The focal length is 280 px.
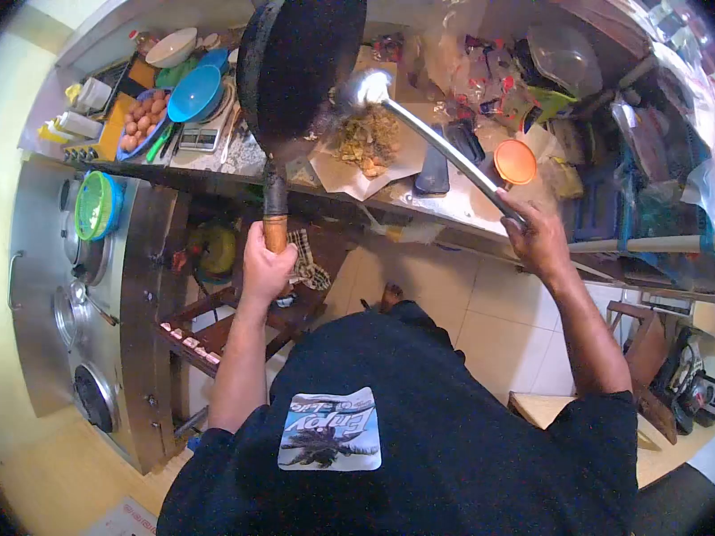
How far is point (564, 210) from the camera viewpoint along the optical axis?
1.654 feet

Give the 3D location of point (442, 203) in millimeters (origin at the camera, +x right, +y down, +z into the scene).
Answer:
(181, -136, 556)

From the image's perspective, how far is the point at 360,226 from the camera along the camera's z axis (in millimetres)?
1368

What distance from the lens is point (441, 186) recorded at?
0.54m

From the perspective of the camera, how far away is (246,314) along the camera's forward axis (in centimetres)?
37.0

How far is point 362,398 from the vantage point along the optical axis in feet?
0.84

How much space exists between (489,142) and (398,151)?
0.22 m

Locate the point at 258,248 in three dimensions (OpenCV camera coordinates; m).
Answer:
(-0.144, -0.028, 0.386)

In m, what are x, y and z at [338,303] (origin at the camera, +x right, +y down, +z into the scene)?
(-0.093, 0.173, 1.360)

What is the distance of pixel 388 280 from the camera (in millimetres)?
1369

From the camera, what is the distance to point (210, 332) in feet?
2.29

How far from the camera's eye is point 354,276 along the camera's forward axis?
54.27 inches

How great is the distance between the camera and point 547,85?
0.37m
